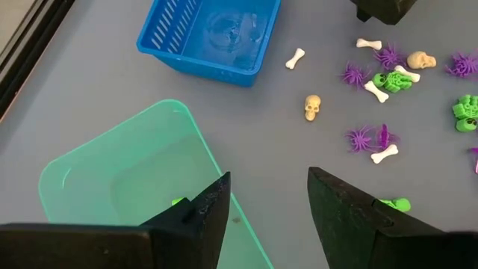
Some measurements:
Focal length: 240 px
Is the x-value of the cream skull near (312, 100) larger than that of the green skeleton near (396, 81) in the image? no
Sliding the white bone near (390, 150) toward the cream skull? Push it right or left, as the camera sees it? left
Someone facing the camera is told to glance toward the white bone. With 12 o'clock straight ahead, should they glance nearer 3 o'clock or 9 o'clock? 9 o'clock
